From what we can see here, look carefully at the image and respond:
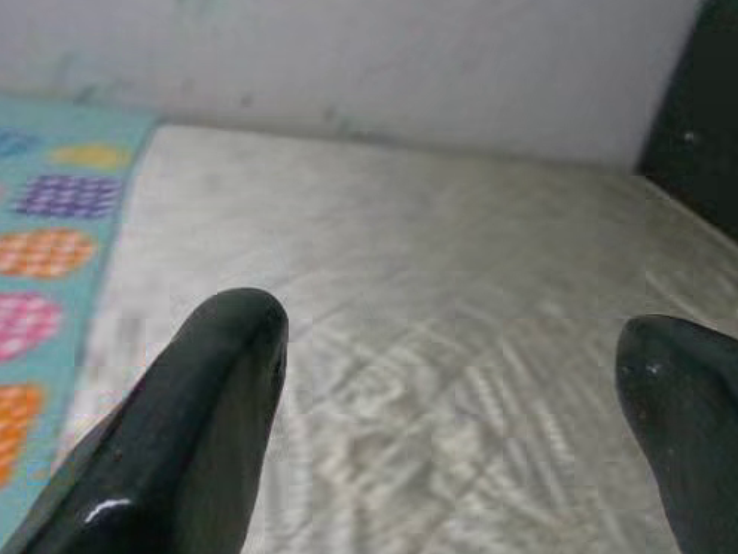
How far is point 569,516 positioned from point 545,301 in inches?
16.03

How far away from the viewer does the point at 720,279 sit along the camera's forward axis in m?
1.114

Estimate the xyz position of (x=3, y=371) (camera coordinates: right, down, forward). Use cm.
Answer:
(-36.0, 9.4, 62.5)

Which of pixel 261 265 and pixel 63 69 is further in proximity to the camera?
pixel 63 69

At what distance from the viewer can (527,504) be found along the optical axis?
574 millimetres

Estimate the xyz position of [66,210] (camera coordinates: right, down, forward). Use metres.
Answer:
(-0.431, -0.094, 0.904)

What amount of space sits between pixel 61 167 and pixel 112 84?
12.50 inches

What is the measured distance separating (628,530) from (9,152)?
3.416ft

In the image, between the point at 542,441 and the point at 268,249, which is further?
the point at 268,249

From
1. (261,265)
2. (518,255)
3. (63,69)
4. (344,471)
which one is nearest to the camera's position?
(344,471)

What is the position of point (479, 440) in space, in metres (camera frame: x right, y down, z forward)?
(0.120, 0.176, 0.639)

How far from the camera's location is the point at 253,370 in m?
0.086

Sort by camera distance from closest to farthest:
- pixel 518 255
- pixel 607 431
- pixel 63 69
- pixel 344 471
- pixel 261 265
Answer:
1. pixel 344 471
2. pixel 607 431
3. pixel 261 265
4. pixel 518 255
5. pixel 63 69

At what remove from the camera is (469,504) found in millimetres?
564

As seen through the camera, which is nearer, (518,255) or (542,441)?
(542,441)

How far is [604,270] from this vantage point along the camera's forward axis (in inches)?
41.28

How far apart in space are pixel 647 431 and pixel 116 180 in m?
1.033

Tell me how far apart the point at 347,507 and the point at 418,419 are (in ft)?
0.471

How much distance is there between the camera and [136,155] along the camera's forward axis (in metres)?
1.100

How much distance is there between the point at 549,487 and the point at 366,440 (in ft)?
0.630

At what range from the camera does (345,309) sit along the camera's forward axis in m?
0.810

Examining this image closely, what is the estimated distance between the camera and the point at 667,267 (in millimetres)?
1108

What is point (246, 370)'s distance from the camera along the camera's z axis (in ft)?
0.271
